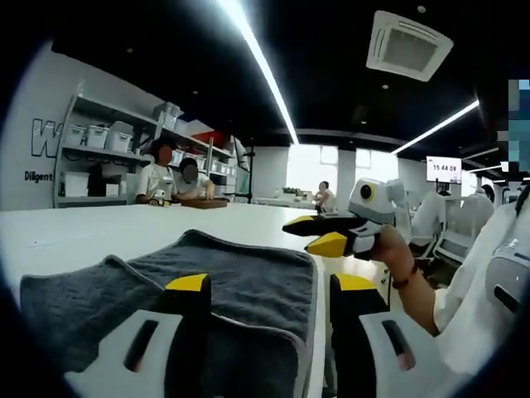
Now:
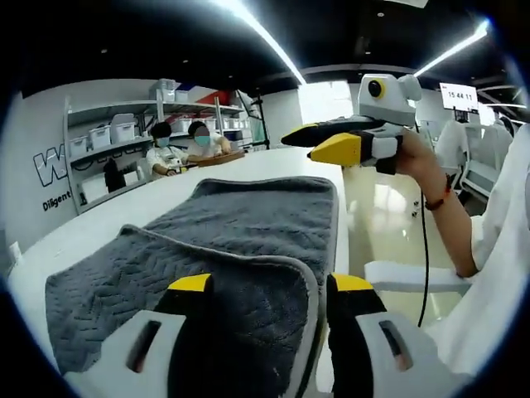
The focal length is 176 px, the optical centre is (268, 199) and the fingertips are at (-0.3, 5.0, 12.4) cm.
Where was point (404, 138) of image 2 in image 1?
[381, 234]
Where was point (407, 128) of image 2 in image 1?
[385, 226]
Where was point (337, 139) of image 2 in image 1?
[328, 238]
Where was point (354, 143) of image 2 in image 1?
[340, 242]
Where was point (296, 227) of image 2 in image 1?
[281, 300]
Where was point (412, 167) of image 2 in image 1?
[385, 256]
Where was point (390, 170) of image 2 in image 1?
[368, 256]
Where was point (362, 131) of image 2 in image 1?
[348, 230]
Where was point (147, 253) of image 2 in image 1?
[138, 296]
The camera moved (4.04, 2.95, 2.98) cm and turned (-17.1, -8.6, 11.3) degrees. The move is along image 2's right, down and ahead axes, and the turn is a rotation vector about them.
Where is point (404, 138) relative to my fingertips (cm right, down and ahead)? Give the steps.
Same point in image 1: (381, 234)
Lens distortion: too large to triangulate
Estimated depth: about 16.0 cm
Right of the camera: about 17.0 cm
Down from the camera: about -7.6 cm
From the fingertips = (right, down, depth) - fingertips = (17.0, -7.6, 16.0) - (-0.3, 5.0, 12.4) = (17.3, -12.6, 3.6) cm
Would closing now pinch that exact spot? no
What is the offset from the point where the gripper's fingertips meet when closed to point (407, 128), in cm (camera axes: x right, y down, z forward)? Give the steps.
Same point in image 1: (385, 226)
Lens distortion: too large to triangulate
Estimated depth: about 15.7 cm
Right of the camera: about 17.6 cm
Down from the camera: about -8.9 cm
From the fingertips = (right, down, depth) - fingertips = (17.6, -8.9, 15.7) - (-0.3, 5.0, 12.4) = (17.9, -13.9, 3.3) cm
Would closing now pinch that exact spot? no
